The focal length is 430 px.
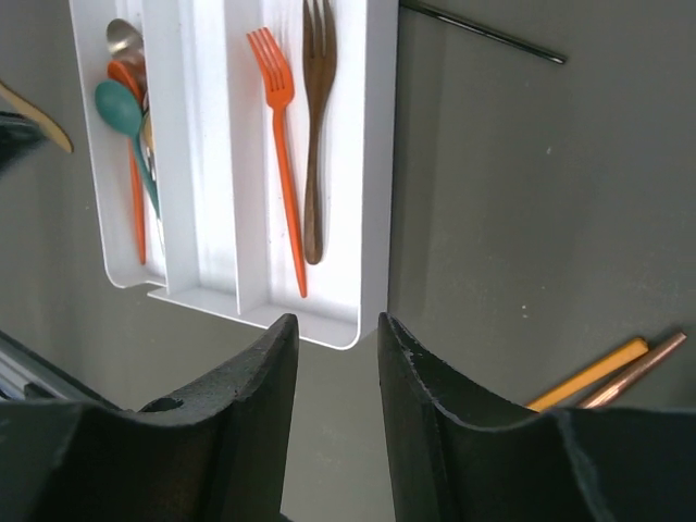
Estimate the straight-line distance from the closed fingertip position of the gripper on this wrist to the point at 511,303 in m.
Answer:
0.13

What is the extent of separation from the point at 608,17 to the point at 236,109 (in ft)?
0.69

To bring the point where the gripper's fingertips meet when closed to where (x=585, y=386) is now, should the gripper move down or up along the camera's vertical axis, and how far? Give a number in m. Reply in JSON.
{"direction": "down", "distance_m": 0.045}

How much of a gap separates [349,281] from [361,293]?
1.56 inches

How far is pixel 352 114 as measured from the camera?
263 millimetres

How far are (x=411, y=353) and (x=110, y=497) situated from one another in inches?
3.02

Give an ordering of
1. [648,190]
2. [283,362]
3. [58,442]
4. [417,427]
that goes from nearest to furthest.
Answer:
[58,442], [417,427], [283,362], [648,190]

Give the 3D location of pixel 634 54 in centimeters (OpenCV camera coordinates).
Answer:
(13.0, -9.5, 19.2)

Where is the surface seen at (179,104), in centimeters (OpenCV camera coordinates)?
(-13.2, -12.6, 33.3)

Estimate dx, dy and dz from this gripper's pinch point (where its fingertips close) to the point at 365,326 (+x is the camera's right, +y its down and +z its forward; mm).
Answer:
(15, 18, 110)

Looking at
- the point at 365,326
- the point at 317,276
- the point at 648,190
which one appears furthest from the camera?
the point at 317,276

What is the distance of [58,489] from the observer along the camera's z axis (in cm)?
3.0

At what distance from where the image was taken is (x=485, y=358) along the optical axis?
0.832 feet

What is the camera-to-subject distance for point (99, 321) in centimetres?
47.8

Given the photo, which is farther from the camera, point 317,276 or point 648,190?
point 317,276

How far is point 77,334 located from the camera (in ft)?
1.68

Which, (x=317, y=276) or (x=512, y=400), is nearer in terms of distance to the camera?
(x=512, y=400)

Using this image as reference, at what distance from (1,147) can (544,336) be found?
1.047ft

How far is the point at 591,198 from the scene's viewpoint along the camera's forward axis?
21.1 centimetres

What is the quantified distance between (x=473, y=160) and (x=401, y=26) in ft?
0.29

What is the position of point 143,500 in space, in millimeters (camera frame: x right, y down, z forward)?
(-20, 23, 42)

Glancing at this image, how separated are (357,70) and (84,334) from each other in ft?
1.48

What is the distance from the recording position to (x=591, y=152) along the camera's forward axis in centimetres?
20.7

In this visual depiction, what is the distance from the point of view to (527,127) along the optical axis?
219 millimetres

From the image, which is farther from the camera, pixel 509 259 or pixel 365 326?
pixel 365 326

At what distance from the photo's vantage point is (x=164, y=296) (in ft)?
1.15

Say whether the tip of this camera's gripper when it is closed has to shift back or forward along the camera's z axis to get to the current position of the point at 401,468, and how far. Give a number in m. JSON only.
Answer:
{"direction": "back", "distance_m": 0.060}
